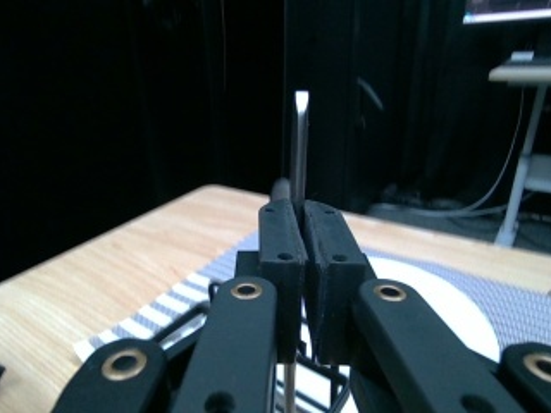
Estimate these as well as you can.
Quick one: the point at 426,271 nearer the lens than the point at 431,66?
Yes.

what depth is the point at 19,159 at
1018 mm.

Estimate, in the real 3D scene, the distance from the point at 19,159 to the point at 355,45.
1173 mm.

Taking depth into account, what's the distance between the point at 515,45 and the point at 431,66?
352 mm.

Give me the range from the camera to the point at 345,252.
81 mm.

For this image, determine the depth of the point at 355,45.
1391 mm.

